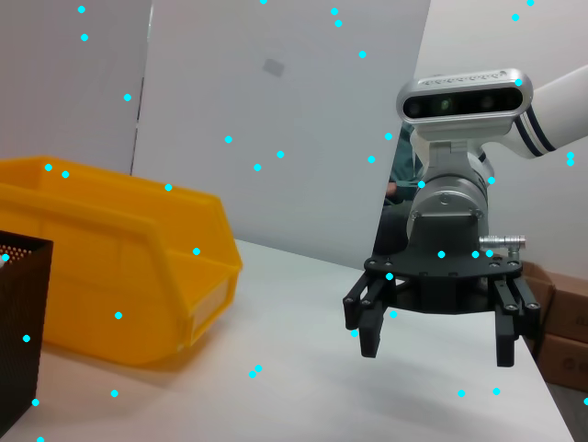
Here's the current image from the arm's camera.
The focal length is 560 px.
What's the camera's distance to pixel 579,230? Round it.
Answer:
Approximately 281 centimetres.
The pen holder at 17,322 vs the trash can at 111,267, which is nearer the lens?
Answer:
The pen holder is closer.
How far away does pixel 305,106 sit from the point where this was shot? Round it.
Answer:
85 centimetres from the camera.
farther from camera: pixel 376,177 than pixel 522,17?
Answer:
no
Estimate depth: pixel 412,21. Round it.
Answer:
Its depth is about 81 centimetres.
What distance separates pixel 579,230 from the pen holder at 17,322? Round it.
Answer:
My estimate is 297 centimetres.
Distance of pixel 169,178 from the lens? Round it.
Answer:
About 91 centimetres from the camera.
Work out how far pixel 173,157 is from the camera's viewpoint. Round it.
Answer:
Looks like 90 centimetres.
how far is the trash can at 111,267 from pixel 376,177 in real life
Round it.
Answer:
About 53 centimetres.
